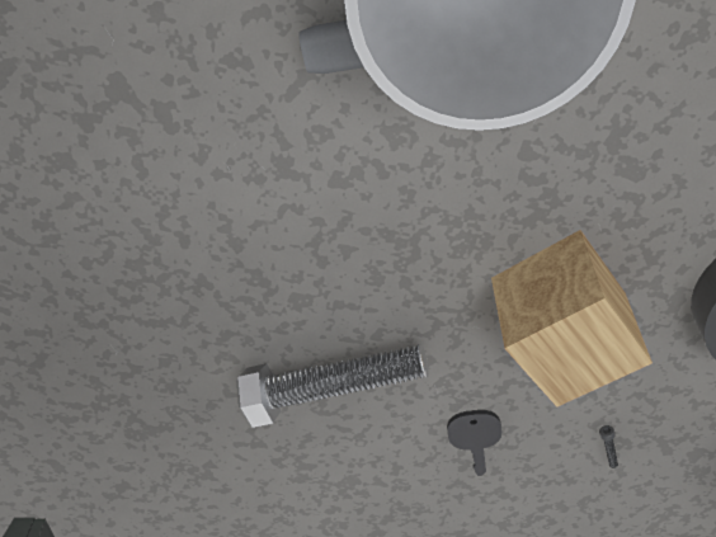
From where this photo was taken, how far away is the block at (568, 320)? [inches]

Around 11.9 inches

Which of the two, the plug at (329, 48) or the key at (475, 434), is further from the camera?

The key

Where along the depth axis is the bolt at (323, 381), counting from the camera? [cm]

Around 36.2 centimeters

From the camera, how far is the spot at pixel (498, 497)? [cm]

Around 44.7 centimeters

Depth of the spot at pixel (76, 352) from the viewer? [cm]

Around 37.6 centimeters

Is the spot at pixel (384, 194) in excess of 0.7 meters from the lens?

No

